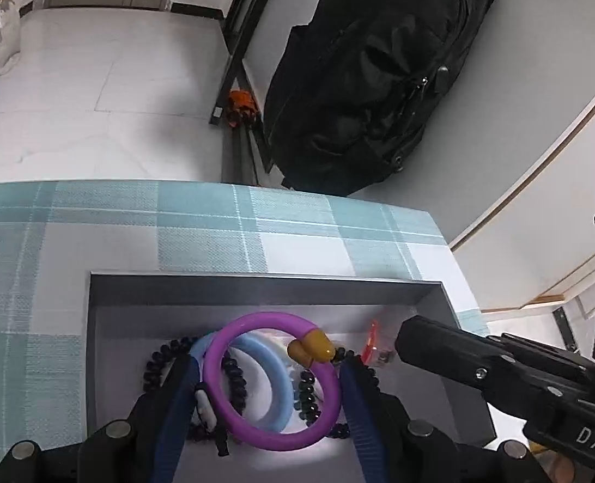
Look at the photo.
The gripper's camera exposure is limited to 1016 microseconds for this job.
**Question:** Could you check if the grey tray seen at (262, 288) is closer to the camera than 100 mm?
**Answer:** No

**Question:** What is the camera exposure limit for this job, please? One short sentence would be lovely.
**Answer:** The camera exposure limit is 1016 microseconds.

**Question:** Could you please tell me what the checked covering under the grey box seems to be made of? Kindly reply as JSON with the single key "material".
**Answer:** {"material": "fabric"}

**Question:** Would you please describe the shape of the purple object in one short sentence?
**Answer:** The purple object is shaped like a round ring.

**Question:** How long would a straight line from pixel (486, 237) to the teal checked tablecloth seen at (23, 293) be? A rough figure will do. Tell me briefly.
**Answer:** Just about 523 mm.

**Question:** How far into the scene is the teal checked tablecloth seen at (23, 293), counting from the camera? A rough figure will do. Tell me briefly.
**Answer:** Close to 133 mm.

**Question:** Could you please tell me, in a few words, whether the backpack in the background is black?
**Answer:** Yes, it is black.

